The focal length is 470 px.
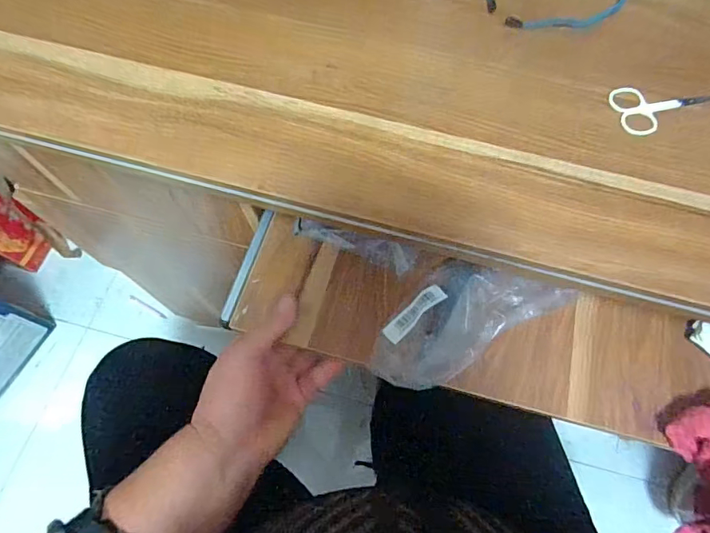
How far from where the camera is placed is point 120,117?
1.121ft

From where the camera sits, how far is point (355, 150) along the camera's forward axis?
0.323m

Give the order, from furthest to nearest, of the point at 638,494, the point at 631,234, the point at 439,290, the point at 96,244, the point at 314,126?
the point at 96,244
the point at 638,494
the point at 439,290
the point at 314,126
the point at 631,234

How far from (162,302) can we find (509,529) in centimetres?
94.8

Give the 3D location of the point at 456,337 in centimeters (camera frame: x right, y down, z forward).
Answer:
(7.7, 5.3, 35.1)

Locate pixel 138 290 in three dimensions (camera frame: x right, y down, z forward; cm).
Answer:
(-49.1, 5.4, 110.3)

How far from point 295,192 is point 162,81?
0.142m

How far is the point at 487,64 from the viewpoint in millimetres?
352

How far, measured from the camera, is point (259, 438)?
13.19 inches

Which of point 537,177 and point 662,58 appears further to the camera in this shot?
point 662,58

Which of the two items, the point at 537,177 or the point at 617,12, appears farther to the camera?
the point at 617,12

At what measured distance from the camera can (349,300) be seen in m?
0.386

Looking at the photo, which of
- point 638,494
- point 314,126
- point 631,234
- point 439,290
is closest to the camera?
point 631,234

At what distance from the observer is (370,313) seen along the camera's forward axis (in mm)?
381

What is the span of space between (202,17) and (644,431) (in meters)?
0.477

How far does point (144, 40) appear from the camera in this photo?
378 mm

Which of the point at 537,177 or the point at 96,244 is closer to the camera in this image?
the point at 537,177

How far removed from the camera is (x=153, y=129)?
0.336 meters

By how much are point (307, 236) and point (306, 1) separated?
19.5 centimetres

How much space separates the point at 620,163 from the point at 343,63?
0.710 ft

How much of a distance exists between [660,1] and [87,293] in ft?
3.689

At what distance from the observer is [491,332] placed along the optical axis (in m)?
0.351

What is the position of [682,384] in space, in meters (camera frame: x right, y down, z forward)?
(0.254, 0.091, 0.351)
